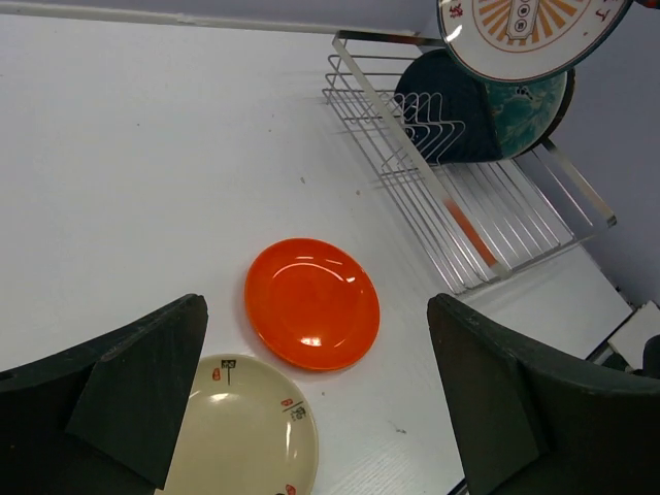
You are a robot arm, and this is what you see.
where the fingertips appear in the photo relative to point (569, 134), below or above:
below
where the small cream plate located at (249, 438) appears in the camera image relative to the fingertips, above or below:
below
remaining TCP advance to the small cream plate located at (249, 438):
11 millimetres
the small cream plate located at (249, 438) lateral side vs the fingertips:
left
